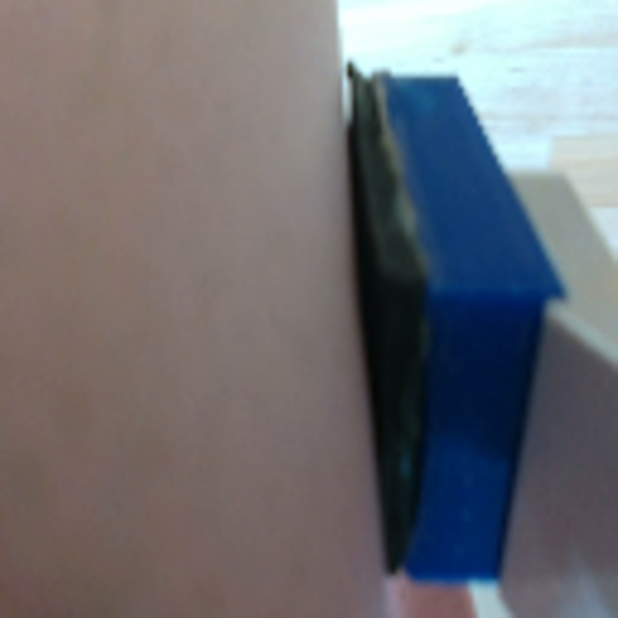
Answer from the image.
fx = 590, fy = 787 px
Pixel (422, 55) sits 30.0 centimetres from the camera.
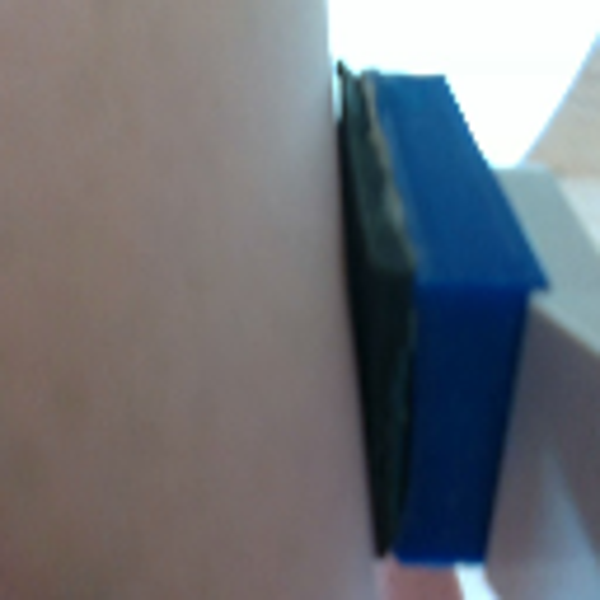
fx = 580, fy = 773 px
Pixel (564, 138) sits 103.5 centimetres from the camera.
